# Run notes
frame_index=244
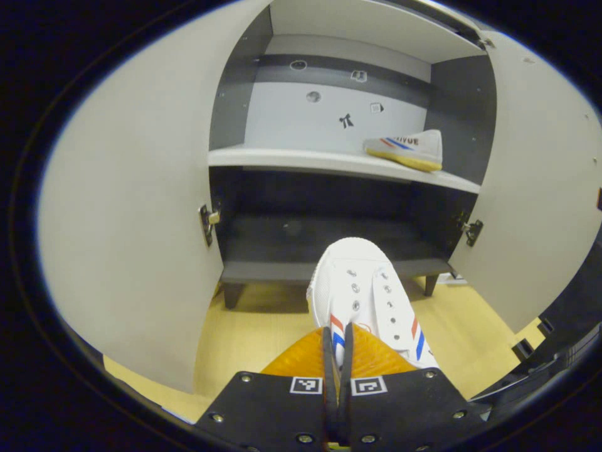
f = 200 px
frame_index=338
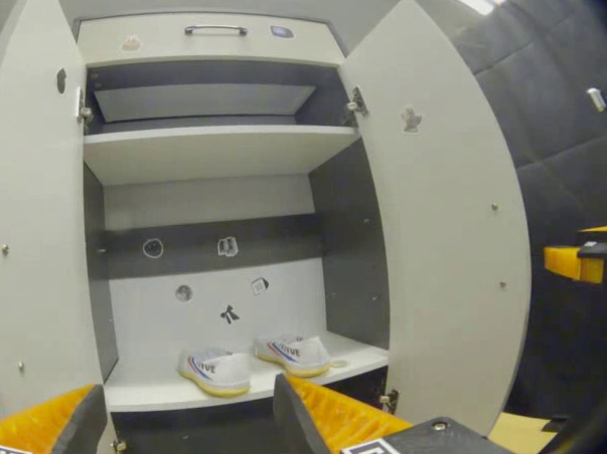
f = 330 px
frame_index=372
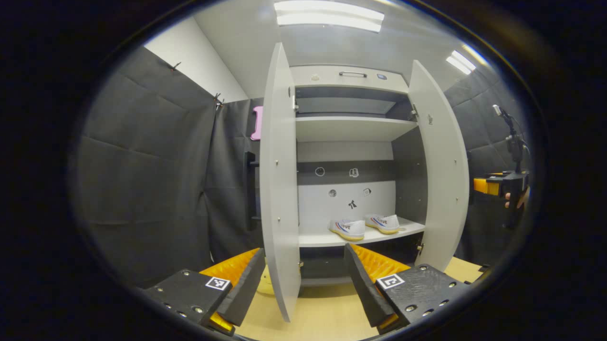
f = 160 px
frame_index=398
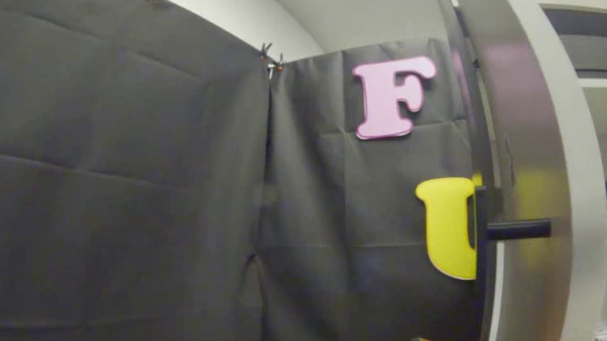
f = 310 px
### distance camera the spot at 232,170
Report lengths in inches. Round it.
About 39 inches from the camera.

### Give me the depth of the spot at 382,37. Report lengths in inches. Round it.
Depth: 101 inches.

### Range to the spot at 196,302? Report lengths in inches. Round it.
Estimated at 29 inches.

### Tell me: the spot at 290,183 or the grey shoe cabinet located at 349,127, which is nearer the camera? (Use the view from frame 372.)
The spot at 290,183 is in front.

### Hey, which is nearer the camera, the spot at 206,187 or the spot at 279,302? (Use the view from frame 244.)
Closer: the spot at 206,187

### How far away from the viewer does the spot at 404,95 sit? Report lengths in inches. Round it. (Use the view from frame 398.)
It's roughly 39 inches from the lens.

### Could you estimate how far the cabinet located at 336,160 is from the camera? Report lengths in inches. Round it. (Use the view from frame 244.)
About 9 inches from the camera.

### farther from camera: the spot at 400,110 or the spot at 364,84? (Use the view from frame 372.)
The spot at 400,110 is further away.

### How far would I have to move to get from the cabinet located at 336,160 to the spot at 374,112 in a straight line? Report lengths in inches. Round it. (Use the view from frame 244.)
Somewhere around 14 inches.

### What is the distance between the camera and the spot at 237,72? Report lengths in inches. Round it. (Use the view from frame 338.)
Roughly 22 inches.

